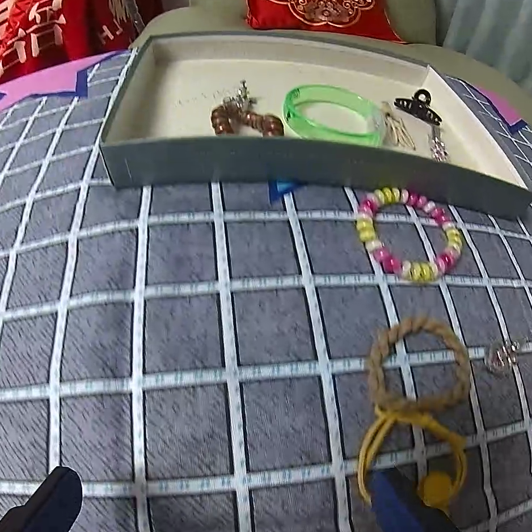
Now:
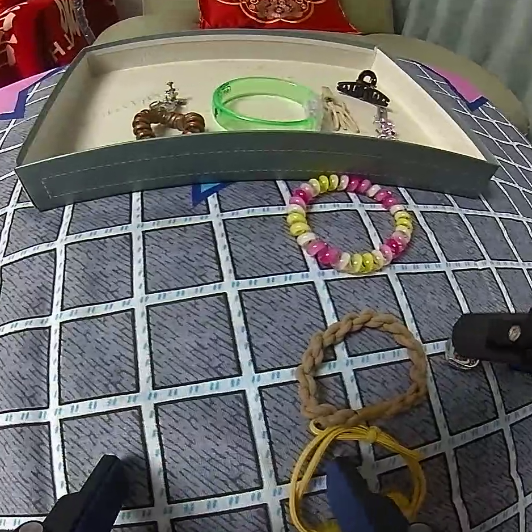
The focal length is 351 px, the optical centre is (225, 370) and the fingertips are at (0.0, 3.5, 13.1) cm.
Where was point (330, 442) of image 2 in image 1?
[391, 425]
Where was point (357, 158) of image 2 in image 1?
[417, 175]
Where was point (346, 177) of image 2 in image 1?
[406, 191]
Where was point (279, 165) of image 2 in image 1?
[348, 174]
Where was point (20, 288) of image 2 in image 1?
[99, 262]
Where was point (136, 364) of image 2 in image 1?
[221, 343]
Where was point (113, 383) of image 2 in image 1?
[199, 358]
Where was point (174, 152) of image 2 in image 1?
[254, 150]
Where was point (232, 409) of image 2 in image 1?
[309, 391]
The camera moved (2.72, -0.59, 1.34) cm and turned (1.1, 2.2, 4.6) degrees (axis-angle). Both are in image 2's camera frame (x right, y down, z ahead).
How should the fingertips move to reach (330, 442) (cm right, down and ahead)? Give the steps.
Match in image 1: (391, 425)
Lens distortion: too large to triangulate
Depth by eye ≈ 12.3 cm
Right of the camera ≈ 3.9 cm
Down from the camera ≈ 2.7 cm
Offset = (right, down, depth) - fingertips = (3.9, 2.7, 12.3) - (0.0, 3.5, 13.1) = (3.9, -0.8, -0.8) cm
Would closing now pinch that exact spot? maybe
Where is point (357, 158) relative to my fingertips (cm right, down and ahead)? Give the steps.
Match in image 1: (417, 175)
Lens distortion: too large to triangulate
Depth by eye ≈ 15.5 cm
Right of the camera ≈ 7.1 cm
Down from the camera ≈ -11.5 cm
Offset = (right, down, depth) - fingertips = (7.1, -11.5, 15.5) - (0.0, 3.5, 13.1) = (7.1, -15.0, 2.4) cm
Would closing now pinch that exact spot? no
